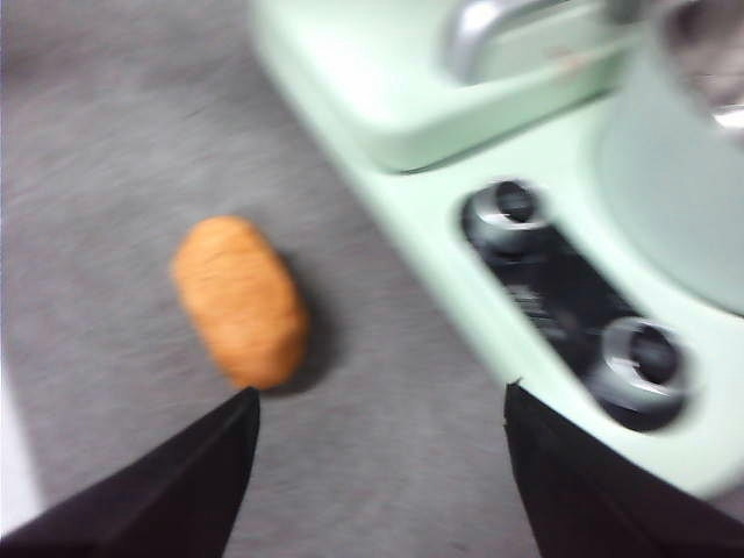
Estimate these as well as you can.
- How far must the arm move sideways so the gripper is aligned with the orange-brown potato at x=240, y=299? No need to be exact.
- Lining my fingers up with the orange-brown potato at x=240, y=299 takes a sideways move of 7 cm left.
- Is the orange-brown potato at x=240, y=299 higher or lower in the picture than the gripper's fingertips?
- The orange-brown potato at x=240, y=299 is higher in the picture.
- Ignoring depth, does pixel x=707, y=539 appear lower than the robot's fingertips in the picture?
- Yes.
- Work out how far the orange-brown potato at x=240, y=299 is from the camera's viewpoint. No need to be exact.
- The distance from the camera to the orange-brown potato at x=240, y=299 is 25 cm.
